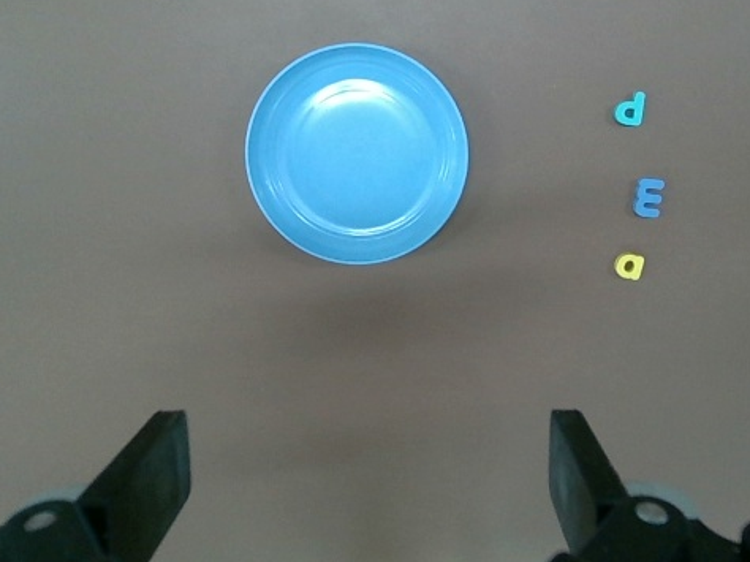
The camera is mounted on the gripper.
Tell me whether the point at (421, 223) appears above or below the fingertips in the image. above
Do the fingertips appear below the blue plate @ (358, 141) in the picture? yes
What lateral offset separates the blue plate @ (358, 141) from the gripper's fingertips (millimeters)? left by 38mm
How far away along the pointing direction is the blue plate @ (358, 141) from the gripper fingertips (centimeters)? 40.6cm
